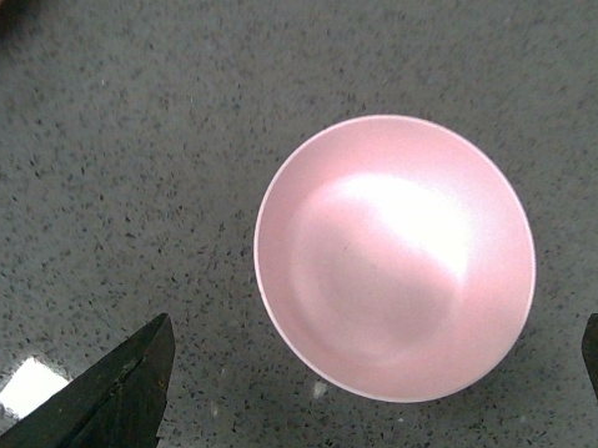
- Estimate the camera's range to the point at (59, 121). Answer in a sentence.
- From the lens, the point at (59, 121) is about 9.7 in away.
- Find the depth of the point at (377, 433). Answer in a sentence.
- The estimated depth of the point at (377, 433) from the camera is 8.9 in.
- Compute the norm of the vector from the point at (377, 433) to the point at (59, 121). Answer in a sentence.
- Measured in 3D, the distance from the point at (377, 433) to the point at (59, 121) is 8.3 in.
- depth check: the point at (259, 419) vs the point at (141, 53), which is farther
Answer in a sentence.
- Of the two, the point at (259, 419) and the point at (141, 53), the farther is the point at (141, 53).
- Range to the point at (307, 16)? Answer in a sentence.
- The distance from the camera to the point at (307, 16) is 11.1 in.
- Can you measure the point at (307, 16) to the point at (265, 156)? Answer in a sentence.
- The estimated distance from the point at (265, 156) to the point at (307, 16) is 3.6 in.
